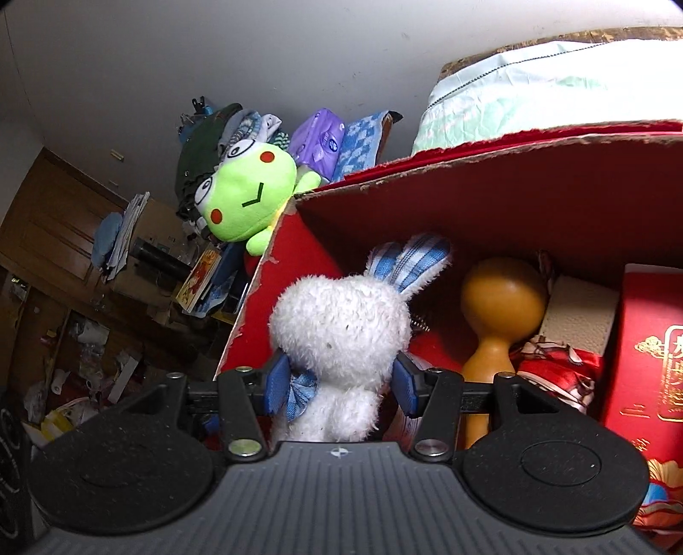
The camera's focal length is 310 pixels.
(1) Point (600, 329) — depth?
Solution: 5.1 inches.
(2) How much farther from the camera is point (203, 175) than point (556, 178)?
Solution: 17.0 inches, approximately.
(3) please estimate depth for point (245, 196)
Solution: I'd estimate 14.3 inches.
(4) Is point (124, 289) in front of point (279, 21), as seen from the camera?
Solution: Nope
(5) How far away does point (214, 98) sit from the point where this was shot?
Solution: 27.6 inches, roughly.
